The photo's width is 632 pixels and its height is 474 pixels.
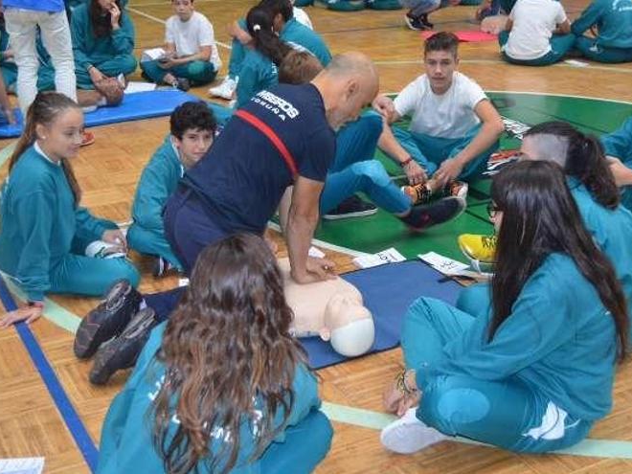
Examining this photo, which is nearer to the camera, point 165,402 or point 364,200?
point 165,402

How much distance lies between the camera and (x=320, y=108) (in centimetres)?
349

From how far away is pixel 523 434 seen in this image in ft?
9.75

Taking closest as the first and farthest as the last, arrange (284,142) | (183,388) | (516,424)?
(183,388) < (516,424) < (284,142)

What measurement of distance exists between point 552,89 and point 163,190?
15.2 ft

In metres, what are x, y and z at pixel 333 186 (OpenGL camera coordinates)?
(0.09, 0.27, -4.74)

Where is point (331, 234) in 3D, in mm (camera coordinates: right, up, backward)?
(88, 16, -5043)

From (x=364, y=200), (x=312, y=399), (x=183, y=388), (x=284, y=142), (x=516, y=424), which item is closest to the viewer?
(x=183, y=388)

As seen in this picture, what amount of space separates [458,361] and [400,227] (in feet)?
7.21

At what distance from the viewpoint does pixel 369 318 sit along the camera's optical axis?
12.1ft

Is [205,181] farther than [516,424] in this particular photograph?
Yes

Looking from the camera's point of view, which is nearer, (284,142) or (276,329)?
(276,329)

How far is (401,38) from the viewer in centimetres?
1025

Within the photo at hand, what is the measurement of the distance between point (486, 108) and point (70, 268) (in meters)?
2.58

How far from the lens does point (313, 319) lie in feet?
12.4

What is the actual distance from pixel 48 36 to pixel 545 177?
15.1 ft

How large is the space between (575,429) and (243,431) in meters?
1.40

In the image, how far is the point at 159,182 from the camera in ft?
14.7

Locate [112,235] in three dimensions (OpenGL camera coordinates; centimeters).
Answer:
(-100, 1, -444)

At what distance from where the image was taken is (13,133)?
6702 millimetres

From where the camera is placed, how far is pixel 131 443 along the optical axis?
219cm

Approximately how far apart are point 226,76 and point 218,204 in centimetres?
502

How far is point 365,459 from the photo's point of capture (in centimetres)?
311
